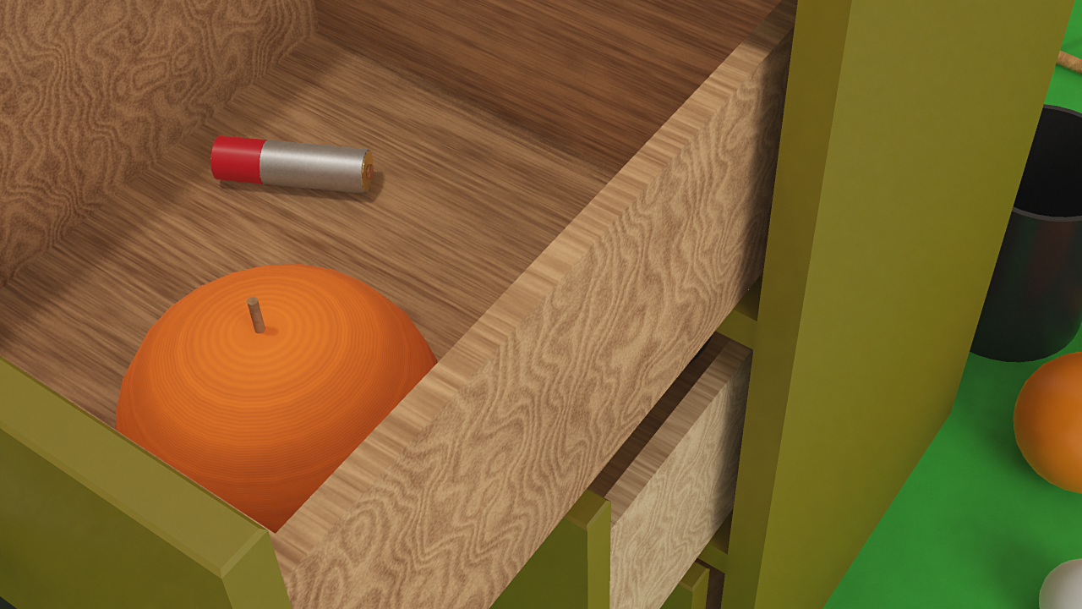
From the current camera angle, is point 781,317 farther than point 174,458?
Yes

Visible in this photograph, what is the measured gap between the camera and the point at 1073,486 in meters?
0.706

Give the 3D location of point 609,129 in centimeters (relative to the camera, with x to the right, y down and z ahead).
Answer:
(2.2, -5.6, 47.5)

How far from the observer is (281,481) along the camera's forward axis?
334mm

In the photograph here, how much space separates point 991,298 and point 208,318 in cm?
50.6

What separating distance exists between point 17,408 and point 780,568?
35.1 centimetres

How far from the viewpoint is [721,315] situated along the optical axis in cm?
44.2

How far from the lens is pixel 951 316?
641 mm

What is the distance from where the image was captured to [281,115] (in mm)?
506

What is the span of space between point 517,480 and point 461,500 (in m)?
0.027

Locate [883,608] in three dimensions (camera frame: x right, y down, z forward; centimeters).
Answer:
(15.9, 14.1, 69.1)

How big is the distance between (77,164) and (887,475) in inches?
15.43

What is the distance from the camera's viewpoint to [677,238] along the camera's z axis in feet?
1.255

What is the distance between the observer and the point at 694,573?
558 mm

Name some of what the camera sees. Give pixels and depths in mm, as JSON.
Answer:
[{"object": "battery", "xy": [292, 164], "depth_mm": 473}]

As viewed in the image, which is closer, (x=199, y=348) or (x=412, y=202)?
(x=199, y=348)

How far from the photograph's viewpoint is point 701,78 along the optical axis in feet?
1.426
